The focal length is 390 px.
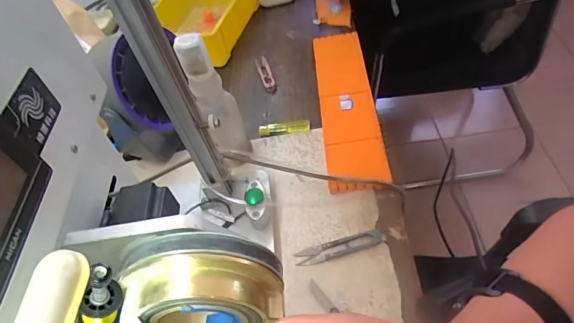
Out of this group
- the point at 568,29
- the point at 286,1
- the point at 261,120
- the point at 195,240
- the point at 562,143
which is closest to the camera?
the point at 195,240

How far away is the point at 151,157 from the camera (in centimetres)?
59.5

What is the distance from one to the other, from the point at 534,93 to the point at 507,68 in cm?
71.5

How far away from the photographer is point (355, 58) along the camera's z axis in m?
0.640

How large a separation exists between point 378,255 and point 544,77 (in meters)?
1.448

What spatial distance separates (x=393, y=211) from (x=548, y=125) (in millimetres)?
1478

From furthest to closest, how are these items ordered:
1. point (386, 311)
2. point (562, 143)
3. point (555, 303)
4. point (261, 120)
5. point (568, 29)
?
point (562, 143) → point (568, 29) → point (261, 120) → point (386, 311) → point (555, 303)

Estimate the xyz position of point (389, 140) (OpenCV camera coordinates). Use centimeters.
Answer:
(40.5, -8.1, 155.9)

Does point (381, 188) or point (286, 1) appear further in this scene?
point (286, 1)

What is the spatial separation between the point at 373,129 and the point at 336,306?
0.834ft

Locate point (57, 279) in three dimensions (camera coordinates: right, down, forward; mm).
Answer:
(-98, 50, 166)

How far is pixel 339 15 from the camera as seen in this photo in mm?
764

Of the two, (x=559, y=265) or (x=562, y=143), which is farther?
(x=562, y=143)

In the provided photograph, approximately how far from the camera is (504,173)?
121.1 centimetres

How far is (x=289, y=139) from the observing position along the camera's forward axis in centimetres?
59.5

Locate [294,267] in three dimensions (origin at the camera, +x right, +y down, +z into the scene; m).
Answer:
(0.008, 0.124, 0.455)

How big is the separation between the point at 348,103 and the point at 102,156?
351 millimetres

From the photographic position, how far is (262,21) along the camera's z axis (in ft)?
2.636

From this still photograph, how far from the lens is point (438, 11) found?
869 mm

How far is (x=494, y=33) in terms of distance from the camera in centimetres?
94.5

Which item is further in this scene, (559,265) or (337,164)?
(337,164)

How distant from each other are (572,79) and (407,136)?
25.52 inches

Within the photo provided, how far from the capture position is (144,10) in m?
0.331
